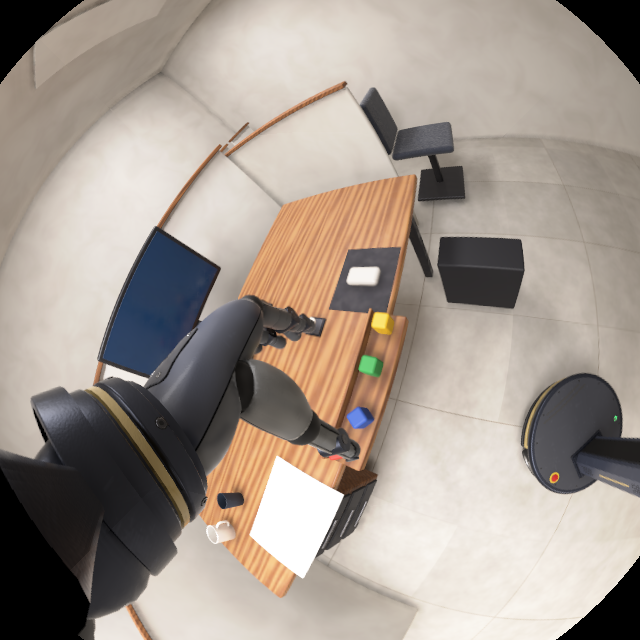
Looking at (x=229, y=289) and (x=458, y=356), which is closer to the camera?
(x=458, y=356)

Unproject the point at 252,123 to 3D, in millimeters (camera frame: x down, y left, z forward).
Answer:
(-2554, 877, 2293)

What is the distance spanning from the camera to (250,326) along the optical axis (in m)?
0.114

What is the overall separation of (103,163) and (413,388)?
3.429 m

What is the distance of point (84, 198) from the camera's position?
1.317m

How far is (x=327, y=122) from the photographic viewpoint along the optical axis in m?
1.033

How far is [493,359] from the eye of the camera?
1.050 m

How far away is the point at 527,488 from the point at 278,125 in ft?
8.075

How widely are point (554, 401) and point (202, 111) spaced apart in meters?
4.227

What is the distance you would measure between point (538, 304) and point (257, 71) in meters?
3.276

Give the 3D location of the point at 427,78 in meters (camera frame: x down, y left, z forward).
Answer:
(-2.197, -0.978, 1.216)

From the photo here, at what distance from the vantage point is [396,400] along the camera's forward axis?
1.289 m

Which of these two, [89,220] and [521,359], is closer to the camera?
[521,359]

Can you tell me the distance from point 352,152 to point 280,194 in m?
0.796

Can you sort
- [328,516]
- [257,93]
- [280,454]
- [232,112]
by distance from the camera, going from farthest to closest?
[232,112] > [257,93] > [280,454] > [328,516]

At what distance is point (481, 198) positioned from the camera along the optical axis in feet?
4.583

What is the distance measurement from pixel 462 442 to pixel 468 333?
60.6 cm

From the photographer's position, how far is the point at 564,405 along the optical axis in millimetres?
573

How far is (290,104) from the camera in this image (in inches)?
76.39

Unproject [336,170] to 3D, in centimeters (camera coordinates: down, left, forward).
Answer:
(-100.3, -11.1, 139.1)

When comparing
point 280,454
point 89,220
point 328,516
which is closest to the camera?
point 328,516

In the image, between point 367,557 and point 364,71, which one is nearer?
point 367,557

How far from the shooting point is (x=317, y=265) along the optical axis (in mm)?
980
